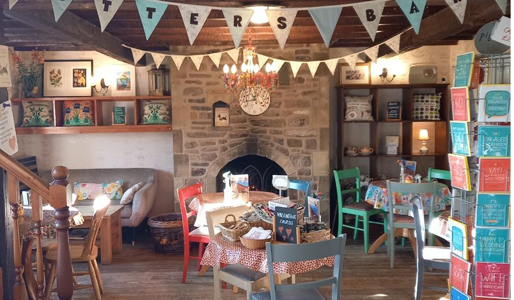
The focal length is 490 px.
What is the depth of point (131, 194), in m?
6.074
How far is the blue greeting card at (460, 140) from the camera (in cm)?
263.5
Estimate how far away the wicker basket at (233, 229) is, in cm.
326.0
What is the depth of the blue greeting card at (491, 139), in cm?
248.8
